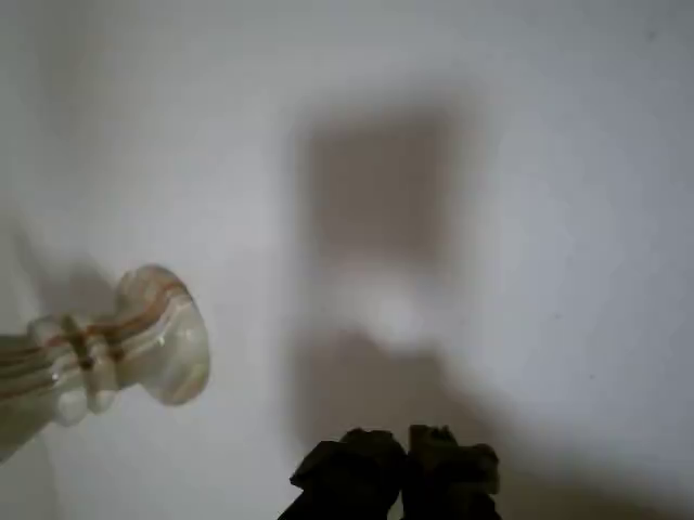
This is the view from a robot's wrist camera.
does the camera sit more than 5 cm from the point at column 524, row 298 Yes.
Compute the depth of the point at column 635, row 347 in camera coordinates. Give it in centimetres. 9.6
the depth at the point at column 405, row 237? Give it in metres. 0.125
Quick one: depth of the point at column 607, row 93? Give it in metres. 0.088
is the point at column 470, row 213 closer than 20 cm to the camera Yes.
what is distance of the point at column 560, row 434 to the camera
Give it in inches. 4.4
